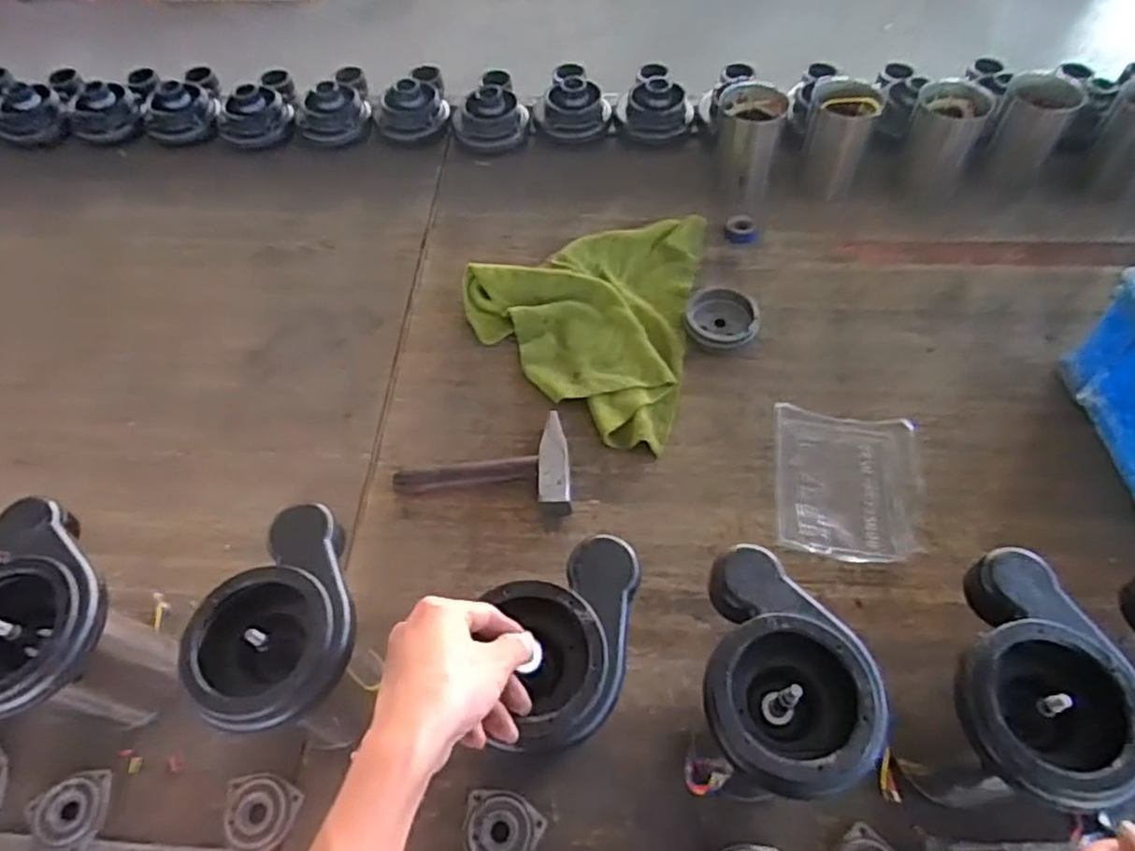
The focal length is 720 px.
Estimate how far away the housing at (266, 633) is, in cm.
54.7
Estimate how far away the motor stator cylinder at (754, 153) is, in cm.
100.8
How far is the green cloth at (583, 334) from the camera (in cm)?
91.5
